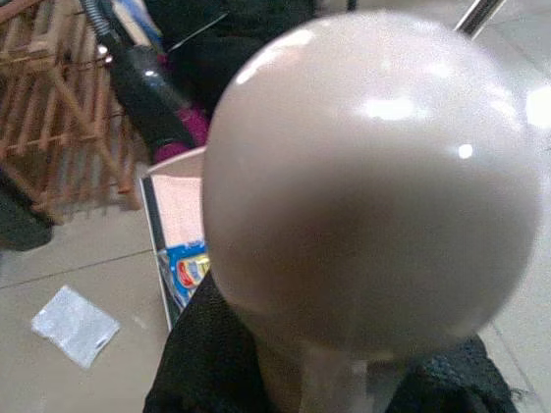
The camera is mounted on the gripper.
depth difference (the spot at 228,1 farther than the spot at 290,134) (centimetres)	93
sensor-to-spot at 339,73 distance (centimetres)	4
distance from the spot at 228,1 to the spot at 67,284 (centimetres)	78
